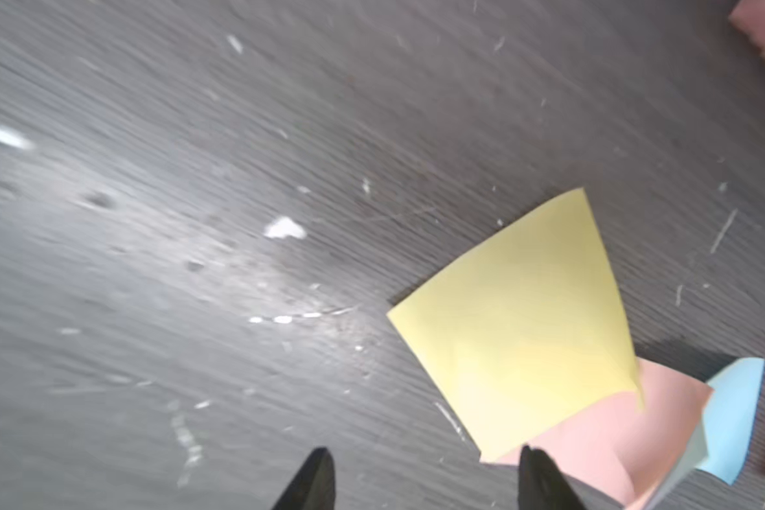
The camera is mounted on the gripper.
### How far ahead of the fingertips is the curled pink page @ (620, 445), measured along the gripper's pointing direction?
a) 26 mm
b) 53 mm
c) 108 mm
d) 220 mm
b

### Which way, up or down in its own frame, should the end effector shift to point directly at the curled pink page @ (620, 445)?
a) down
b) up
a

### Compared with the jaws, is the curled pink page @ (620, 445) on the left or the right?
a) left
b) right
b

